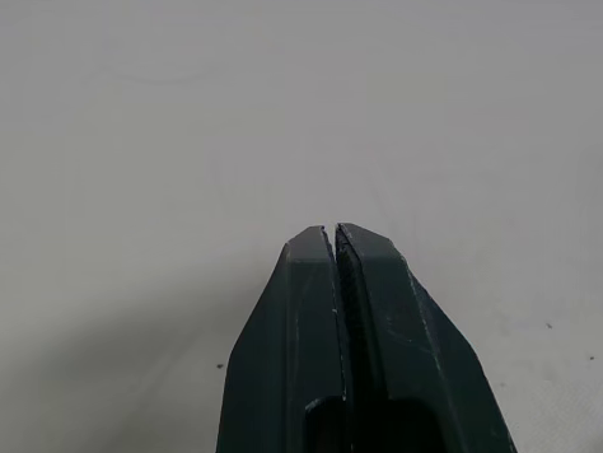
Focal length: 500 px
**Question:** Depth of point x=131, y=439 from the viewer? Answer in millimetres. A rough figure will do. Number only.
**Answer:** 126

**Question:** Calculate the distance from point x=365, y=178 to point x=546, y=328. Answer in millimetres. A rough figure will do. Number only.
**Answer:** 86

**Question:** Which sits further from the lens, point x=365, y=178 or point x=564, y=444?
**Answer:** point x=365, y=178

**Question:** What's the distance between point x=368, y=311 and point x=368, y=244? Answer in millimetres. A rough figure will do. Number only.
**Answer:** 16

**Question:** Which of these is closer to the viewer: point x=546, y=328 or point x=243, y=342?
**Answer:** point x=243, y=342

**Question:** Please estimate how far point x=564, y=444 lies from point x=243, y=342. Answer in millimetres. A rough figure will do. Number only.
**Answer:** 102

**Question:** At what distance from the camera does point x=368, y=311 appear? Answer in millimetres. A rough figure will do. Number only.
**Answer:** 70

